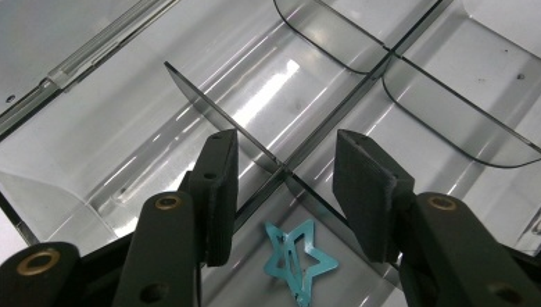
Input: If I'm looking through this camera, how far away is the surface at (501, 39)?
Output: Depth: 5.5 inches.
Input: Of the surface at (285, 295) and the surface at (312, 39), which lies nearer to the camera?
Output: Closer: the surface at (285, 295)
Input: Is the gap between the camera and the surface at (276, 64) smaller than 10 inches? (Y/N)
Output: Y
Input: Along the viewing direction, how far away is the surface at (265, 107)?
Output: Approximately 5.2 inches.
Input: How far is the surface at (144, 111) from where the picture was taken?
Output: That's 5.3 inches.
Input: depth from camera for the surface at (268, 103)
Output: 5.2 inches from the camera.
Input: Roughly how far is the surface at (144, 111) from the surface at (265, 107) in the actual scene?
Output: My estimate is 2.1 inches.
